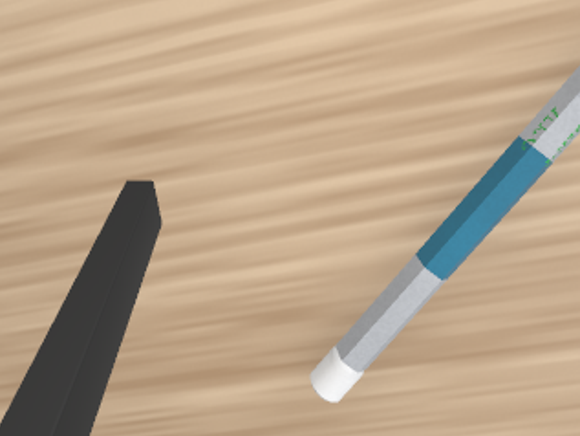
From the look of it, the surface at x=97, y=121 is 12.9 centimetres from the camera.
The depth of the surface at x=174, y=174 is 13.0 centimetres.
Of the pair the surface at x=53, y=217 and the pencil located at x=485, y=206, the one farther out is the surface at x=53, y=217.
